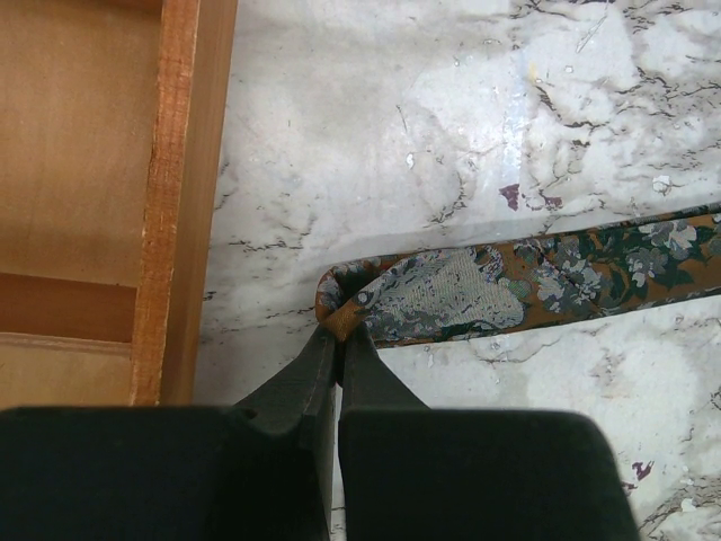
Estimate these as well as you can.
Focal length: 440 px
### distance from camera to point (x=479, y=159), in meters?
0.152 m

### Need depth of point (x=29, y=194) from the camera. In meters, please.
0.128 m

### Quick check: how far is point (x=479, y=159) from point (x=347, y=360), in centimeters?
8.7 cm

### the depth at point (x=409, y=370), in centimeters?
16.2 cm

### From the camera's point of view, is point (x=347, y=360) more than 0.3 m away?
no

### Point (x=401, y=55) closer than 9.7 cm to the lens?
no

